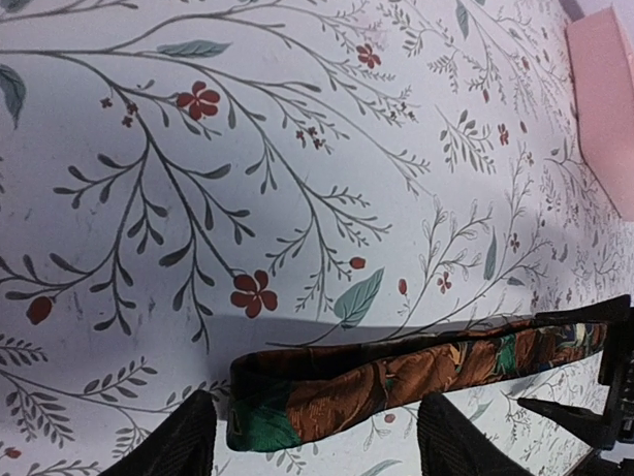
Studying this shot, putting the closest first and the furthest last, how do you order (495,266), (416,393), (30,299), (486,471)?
(486,471) < (30,299) < (416,393) < (495,266)

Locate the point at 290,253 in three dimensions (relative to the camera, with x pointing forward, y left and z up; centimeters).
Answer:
(13.9, 1.0, -0.6)

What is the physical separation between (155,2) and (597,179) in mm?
506

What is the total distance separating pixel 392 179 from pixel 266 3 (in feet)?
0.335

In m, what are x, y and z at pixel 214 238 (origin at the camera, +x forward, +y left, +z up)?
(0.124, 0.037, 0.000)

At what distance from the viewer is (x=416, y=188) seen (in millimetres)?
175

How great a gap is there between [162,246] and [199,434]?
6.4 cm

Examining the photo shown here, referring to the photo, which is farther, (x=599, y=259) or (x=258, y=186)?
(x=599, y=259)

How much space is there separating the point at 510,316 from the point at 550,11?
39.9 cm

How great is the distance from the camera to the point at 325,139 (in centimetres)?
14.7

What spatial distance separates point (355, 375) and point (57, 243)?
0.387 feet

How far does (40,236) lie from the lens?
9.2 centimetres

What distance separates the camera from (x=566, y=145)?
0.297m

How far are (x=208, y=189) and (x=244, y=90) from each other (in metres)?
0.042

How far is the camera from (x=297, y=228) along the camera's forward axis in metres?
0.141

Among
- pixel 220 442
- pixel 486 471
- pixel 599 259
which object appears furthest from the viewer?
pixel 599 259

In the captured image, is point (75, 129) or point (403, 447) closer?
point (75, 129)

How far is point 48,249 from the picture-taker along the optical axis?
3.67 inches

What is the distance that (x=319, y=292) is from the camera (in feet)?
0.479

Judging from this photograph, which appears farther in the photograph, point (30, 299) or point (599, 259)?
point (599, 259)

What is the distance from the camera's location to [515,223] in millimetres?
230

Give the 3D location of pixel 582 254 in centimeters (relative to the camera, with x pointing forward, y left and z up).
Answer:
(31.9, -30.0, -2.0)

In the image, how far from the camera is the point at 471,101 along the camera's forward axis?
0.669ft
